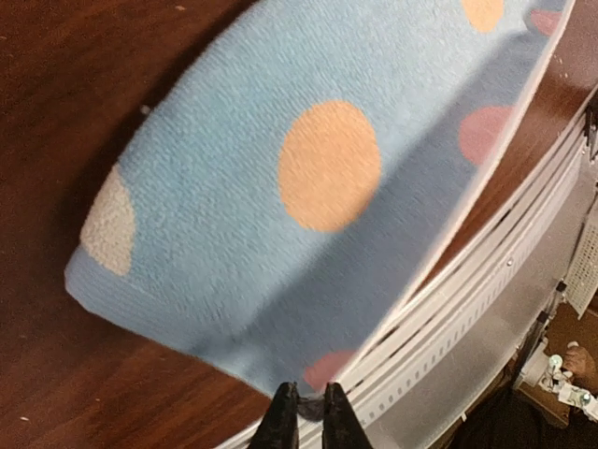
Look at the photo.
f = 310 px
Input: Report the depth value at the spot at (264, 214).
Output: Approximately 110mm.
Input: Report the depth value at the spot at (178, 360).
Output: Approximately 121mm.
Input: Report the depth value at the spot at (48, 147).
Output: Approximately 67mm.
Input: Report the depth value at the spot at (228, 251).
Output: Approximately 107mm.
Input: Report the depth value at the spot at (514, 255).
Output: Approximately 288mm.
